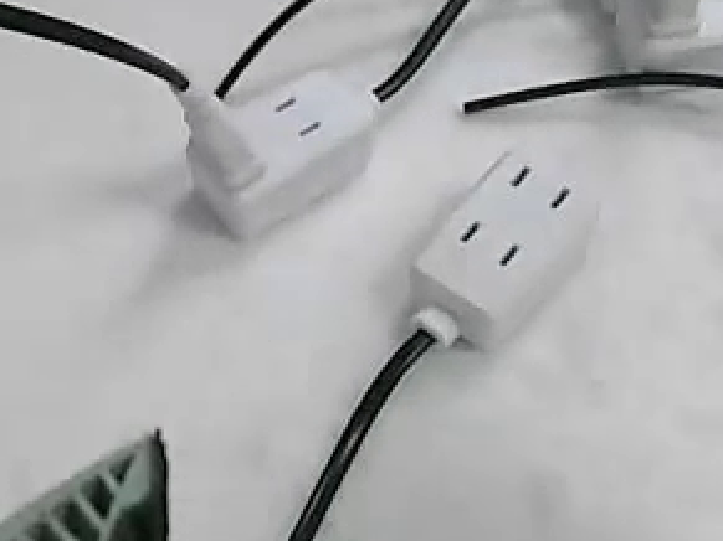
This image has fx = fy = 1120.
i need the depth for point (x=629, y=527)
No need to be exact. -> 0.27 meters
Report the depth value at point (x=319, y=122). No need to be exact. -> 0.32 meters
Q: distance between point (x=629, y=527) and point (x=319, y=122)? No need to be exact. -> 0.14 meters
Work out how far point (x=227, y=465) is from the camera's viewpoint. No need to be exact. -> 0.28 meters
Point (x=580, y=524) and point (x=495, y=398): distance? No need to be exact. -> 0.04 meters
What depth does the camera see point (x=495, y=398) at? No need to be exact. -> 0.29 meters
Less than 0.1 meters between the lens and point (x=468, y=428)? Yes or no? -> no
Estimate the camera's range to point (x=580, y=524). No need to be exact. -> 0.27 meters
